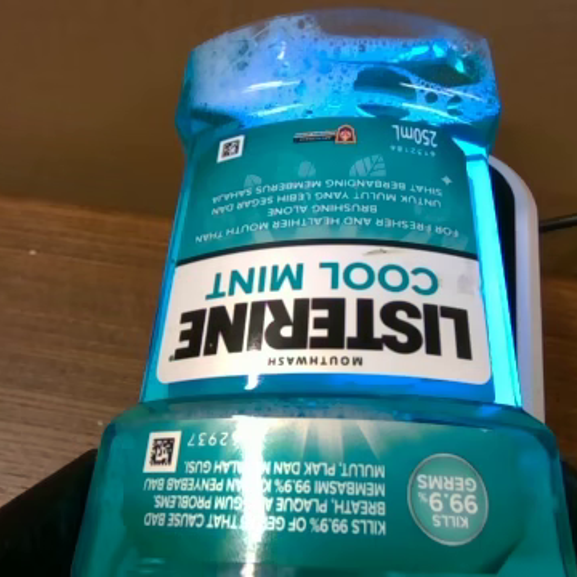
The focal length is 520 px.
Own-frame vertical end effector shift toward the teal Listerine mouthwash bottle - Up.
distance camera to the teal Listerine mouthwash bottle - 6.4 cm.
